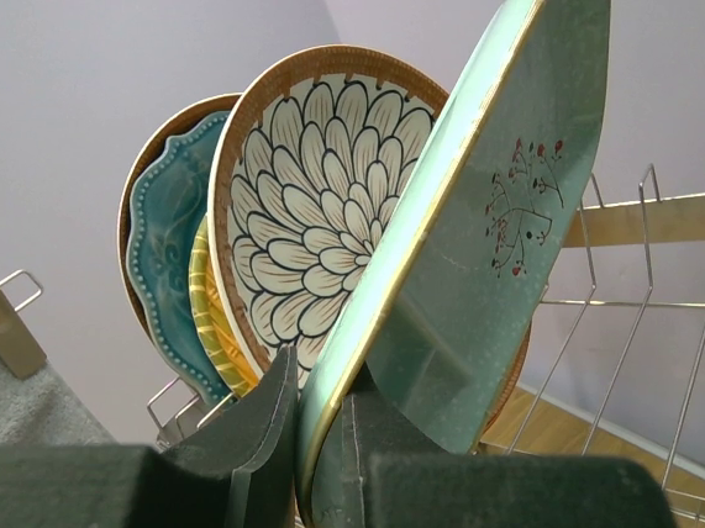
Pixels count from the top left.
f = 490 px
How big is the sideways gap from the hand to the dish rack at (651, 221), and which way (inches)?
right by 7.3
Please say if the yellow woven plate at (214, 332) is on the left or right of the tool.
left
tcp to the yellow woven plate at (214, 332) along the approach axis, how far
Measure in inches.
2.7
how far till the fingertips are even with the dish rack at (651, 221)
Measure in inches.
5.2
